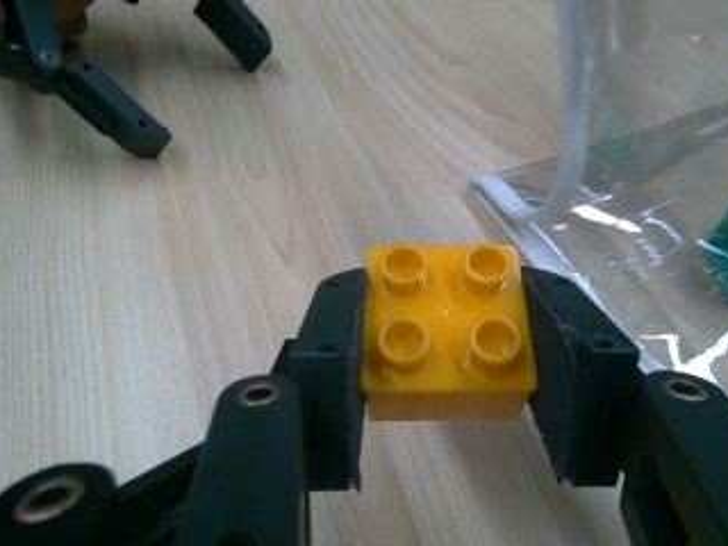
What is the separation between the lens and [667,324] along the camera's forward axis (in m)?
0.173

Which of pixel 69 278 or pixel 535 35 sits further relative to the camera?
pixel 535 35

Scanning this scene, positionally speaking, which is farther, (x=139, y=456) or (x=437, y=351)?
(x=139, y=456)

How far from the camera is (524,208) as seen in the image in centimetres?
18.6

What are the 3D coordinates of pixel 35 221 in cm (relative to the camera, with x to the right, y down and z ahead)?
(-12.9, -2.0, 20.5)

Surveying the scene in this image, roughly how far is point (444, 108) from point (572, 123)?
0.114 metres

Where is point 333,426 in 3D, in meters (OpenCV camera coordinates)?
(-0.004, 0.023, 0.074)

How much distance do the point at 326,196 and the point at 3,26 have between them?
136mm

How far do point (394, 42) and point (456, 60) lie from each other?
3.9cm

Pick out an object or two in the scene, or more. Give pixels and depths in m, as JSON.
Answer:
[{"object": "yellow brick", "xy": [444, 331], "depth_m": 0.092}]

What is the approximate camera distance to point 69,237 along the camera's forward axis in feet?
0.657

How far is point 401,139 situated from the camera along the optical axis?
0.236 metres

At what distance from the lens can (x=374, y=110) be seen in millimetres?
250

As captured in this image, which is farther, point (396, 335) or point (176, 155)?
point (176, 155)

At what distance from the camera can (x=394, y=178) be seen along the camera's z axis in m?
0.220

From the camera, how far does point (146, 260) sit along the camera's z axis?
194 mm

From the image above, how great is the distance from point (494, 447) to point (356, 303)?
8.8cm

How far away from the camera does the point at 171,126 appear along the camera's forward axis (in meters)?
0.242
